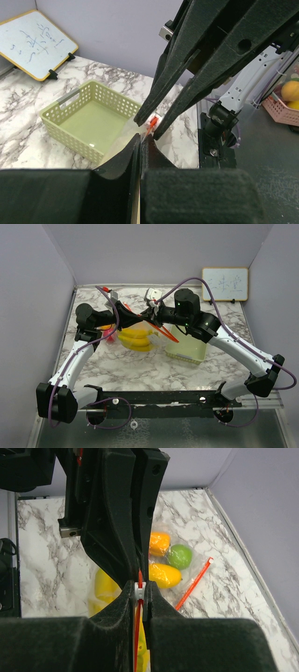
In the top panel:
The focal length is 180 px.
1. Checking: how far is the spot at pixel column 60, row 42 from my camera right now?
Roughly 756 mm
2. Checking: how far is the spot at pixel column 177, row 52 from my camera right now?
Roughly 117 mm
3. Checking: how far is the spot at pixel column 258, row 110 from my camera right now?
Roughly 840 mm
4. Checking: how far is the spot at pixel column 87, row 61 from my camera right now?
Roughly 808 mm
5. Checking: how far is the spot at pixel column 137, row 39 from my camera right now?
Roughly 775 mm
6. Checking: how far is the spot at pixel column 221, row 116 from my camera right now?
Roughly 561 mm
